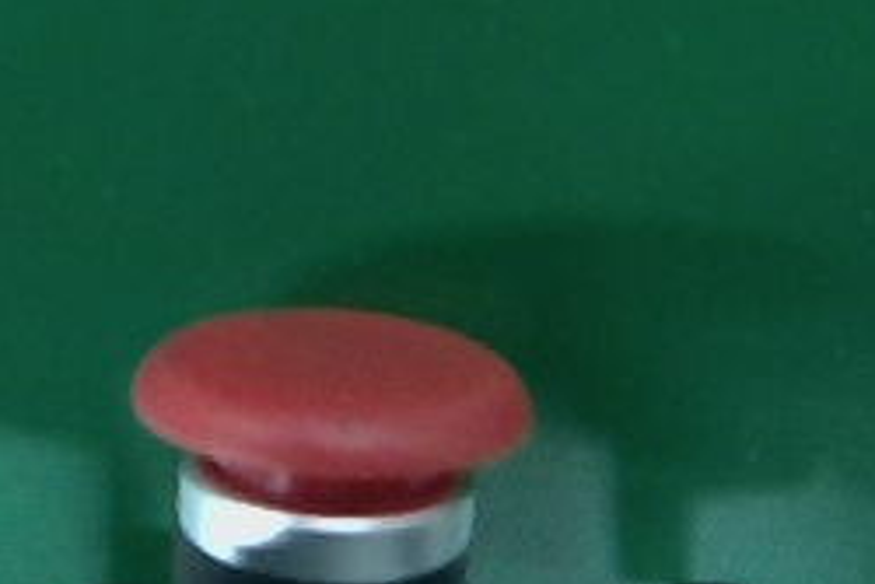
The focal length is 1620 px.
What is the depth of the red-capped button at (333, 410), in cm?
15.3
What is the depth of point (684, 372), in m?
0.170
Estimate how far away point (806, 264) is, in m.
0.167
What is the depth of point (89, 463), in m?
0.179
